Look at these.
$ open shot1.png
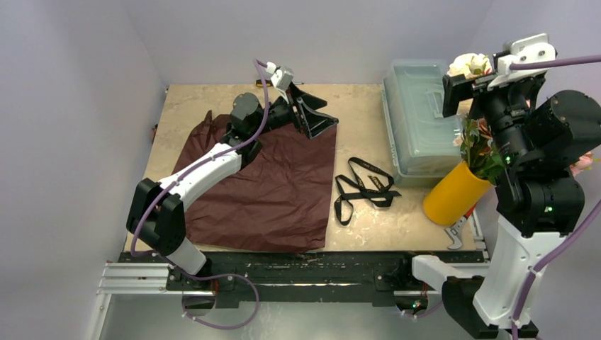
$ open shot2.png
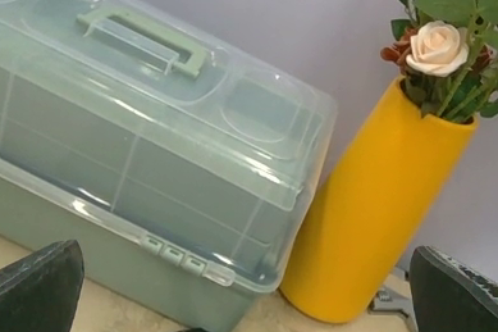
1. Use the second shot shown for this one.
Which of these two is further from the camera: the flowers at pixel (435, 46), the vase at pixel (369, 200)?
The vase.
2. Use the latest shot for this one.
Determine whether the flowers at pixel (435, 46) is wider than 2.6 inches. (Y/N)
N.
